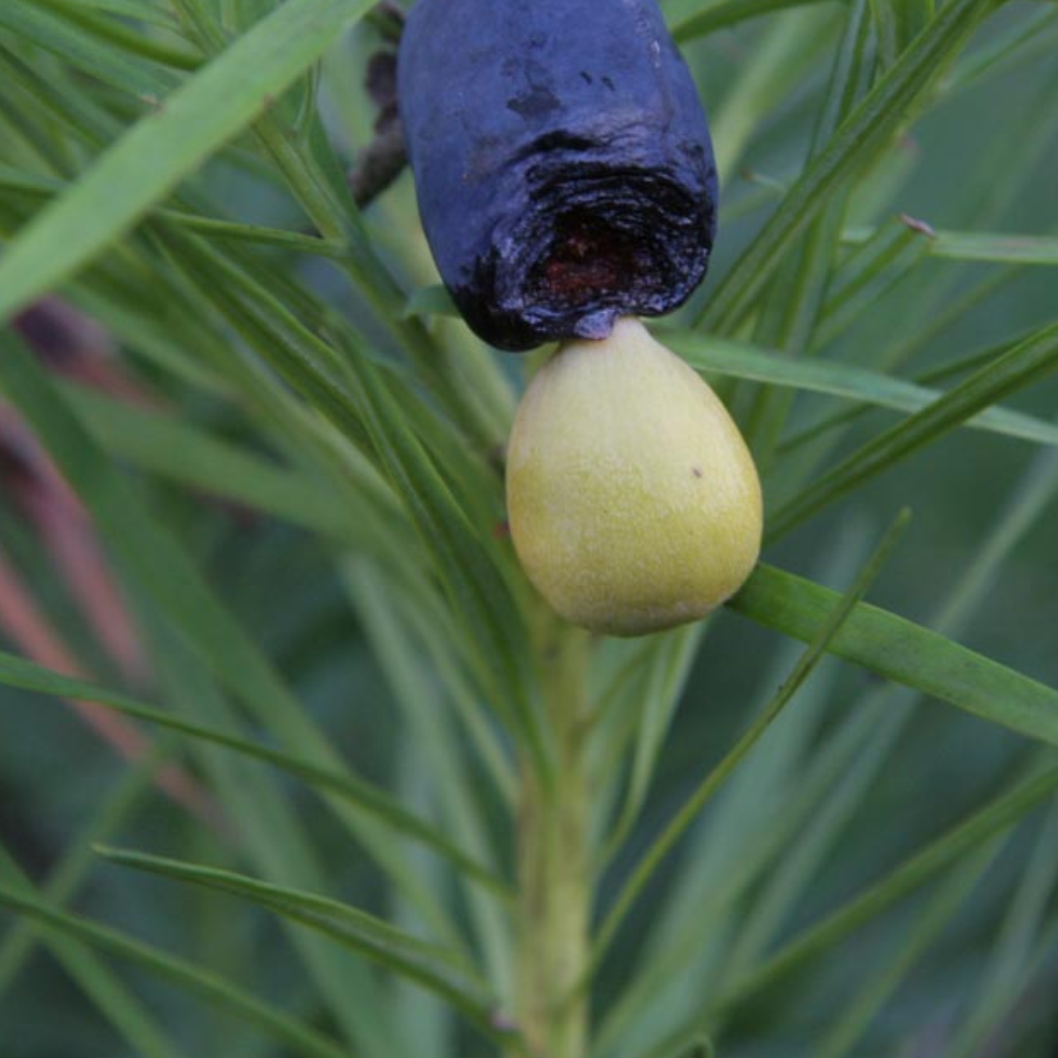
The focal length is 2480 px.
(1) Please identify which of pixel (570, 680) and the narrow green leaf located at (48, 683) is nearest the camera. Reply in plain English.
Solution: In the depth comparison of pixel (570, 680) and the narrow green leaf located at (48, 683), the closer one is the narrow green leaf located at (48, 683).
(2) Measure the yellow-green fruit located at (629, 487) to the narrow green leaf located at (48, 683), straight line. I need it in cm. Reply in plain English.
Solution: The direct distance between the yellow-green fruit located at (629, 487) and the narrow green leaf located at (48, 683) works out to 4.7cm.
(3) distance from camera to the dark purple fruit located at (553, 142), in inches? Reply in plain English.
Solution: The dark purple fruit located at (553, 142) has a depth from the camera of 5.9in.
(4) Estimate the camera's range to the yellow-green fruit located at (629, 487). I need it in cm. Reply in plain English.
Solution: The camera sees the yellow-green fruit located at (629, 487) at a depth of 14.9cm.
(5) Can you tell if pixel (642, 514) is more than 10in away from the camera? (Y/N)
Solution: N
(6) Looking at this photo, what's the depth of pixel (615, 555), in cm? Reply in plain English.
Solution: The estimated depth of pixel (615, 555) from the camera is 14.9cm.
